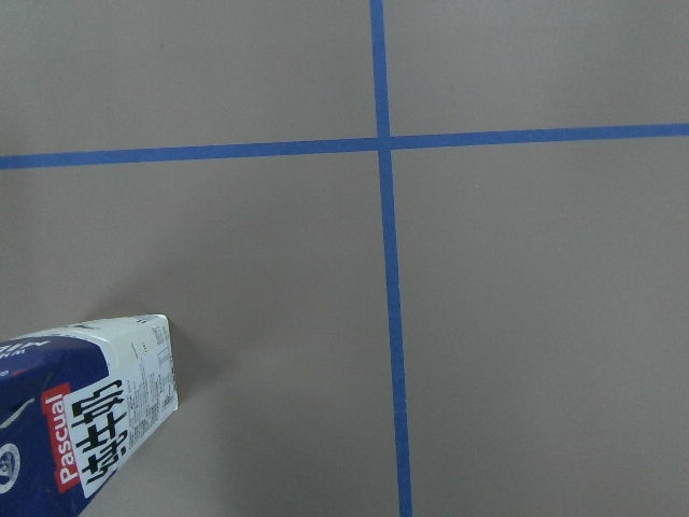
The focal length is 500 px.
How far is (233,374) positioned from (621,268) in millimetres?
314

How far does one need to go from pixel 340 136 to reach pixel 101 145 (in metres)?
0.179

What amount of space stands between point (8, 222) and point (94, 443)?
215 mm

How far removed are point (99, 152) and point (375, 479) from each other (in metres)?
0.324

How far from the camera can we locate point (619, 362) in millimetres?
394

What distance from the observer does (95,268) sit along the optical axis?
1.229 ft

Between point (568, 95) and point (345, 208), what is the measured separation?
0.647 feet

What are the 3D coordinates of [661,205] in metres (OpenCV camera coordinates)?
(0.251, -0.045, 0.396)

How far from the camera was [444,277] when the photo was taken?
387mm

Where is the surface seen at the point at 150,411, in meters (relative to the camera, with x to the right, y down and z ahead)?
(-0.123, 0.095, 0.315)

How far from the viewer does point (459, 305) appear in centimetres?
38.8

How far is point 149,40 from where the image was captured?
376 mm

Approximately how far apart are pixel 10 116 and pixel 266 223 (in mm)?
206

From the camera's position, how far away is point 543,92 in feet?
1.283

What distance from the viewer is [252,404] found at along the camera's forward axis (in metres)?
0.380

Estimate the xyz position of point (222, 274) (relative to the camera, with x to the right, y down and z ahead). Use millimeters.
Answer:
(-93, 10, 379)

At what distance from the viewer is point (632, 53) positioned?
39.5cm

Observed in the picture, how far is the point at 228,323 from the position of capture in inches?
14.94
